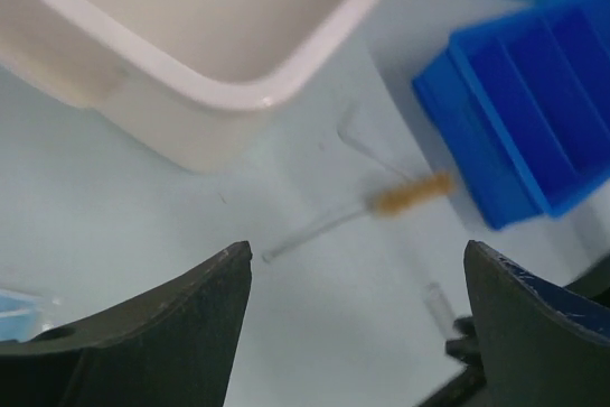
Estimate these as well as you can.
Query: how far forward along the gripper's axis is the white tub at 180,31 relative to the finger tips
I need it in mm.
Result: 280 millimeters.
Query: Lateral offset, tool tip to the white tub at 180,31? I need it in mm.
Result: Left by 159 millimeters.
